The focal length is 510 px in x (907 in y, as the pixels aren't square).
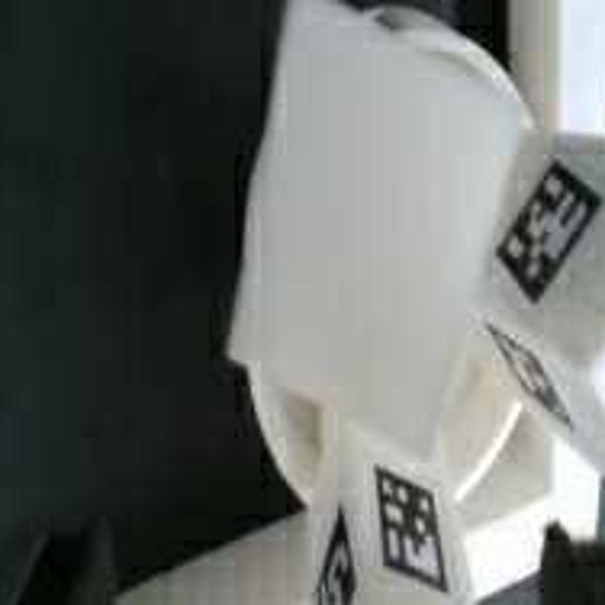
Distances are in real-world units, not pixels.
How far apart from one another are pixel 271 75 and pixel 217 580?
11.2cm

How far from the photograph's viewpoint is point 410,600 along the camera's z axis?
13.4 cm

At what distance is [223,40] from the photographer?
16.5cm

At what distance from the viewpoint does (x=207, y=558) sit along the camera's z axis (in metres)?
0.209

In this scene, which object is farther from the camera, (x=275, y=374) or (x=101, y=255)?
(x=101, y=255)

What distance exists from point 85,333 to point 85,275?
0.042ft

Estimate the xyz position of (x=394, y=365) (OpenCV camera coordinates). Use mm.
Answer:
(14, 5, 79)

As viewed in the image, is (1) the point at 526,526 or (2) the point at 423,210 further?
(1) the point at 526,526

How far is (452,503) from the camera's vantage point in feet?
0.514

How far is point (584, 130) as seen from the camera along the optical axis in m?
0.160

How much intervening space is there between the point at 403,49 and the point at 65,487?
0.173 metres

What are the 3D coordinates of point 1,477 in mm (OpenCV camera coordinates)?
(-113, 37, 190)

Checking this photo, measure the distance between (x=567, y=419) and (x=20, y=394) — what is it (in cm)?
17.7

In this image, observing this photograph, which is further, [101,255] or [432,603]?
[101,255]

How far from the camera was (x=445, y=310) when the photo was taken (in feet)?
0.253

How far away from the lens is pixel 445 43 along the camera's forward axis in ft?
0.482

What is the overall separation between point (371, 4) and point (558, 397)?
0.091m

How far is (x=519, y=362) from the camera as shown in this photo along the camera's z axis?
0.438 feet

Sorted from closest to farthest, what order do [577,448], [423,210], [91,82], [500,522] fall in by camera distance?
1. [423,210]
2. [577,448]
3. [91,82]
4. [500,522]

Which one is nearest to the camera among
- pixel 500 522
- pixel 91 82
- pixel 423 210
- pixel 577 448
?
pixel 423 210

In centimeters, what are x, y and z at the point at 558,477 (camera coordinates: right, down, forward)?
(9.5, 3.7, 19.2)

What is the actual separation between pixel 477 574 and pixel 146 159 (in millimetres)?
149

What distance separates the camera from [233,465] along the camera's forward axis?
8.01 inches
